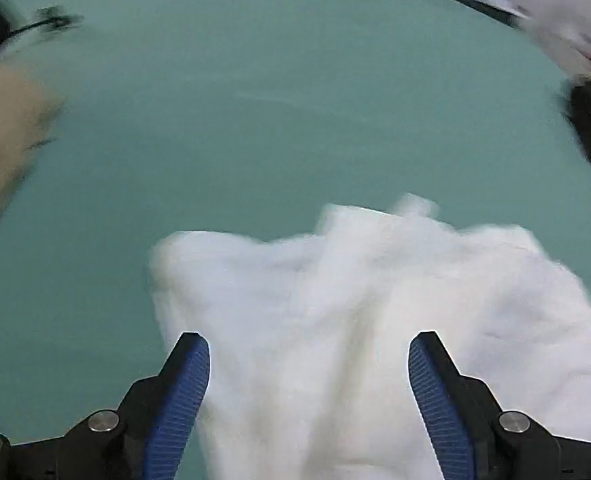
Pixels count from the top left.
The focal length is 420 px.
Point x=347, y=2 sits 64cm from the camera.
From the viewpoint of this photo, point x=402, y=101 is 44cm away.
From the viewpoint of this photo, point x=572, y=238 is 39cm away.
